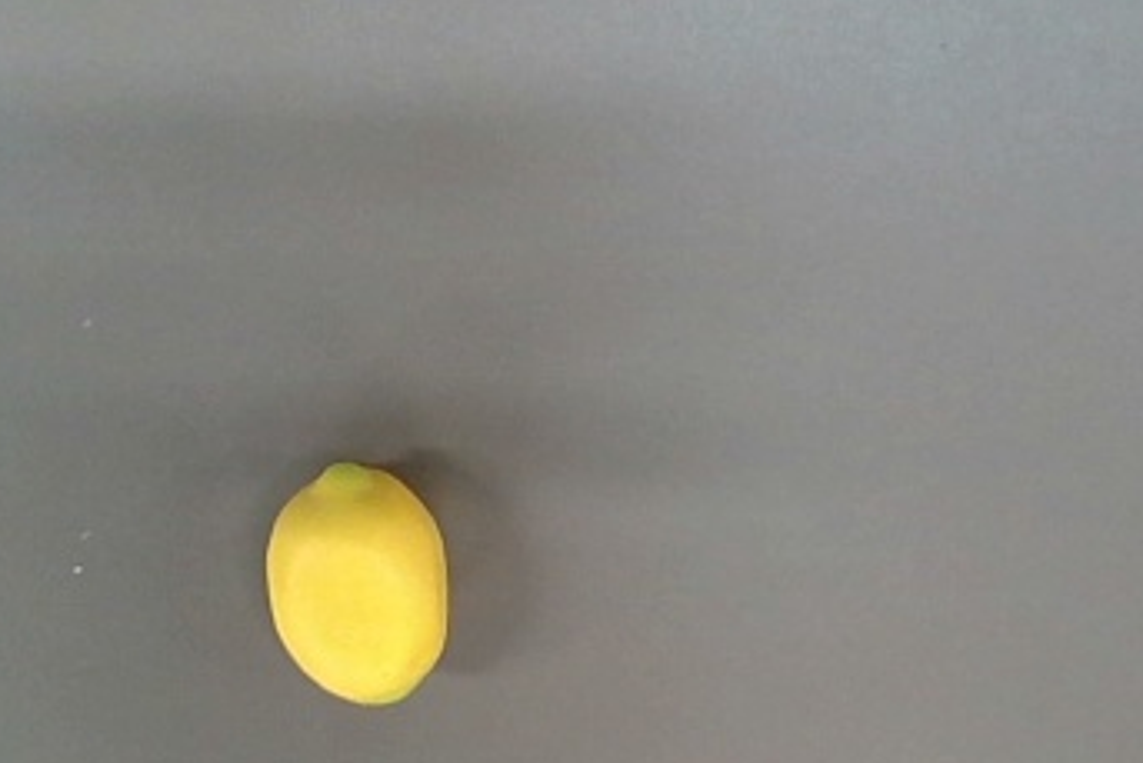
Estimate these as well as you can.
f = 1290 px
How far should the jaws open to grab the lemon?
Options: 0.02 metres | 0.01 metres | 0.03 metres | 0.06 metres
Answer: 0.06 metres
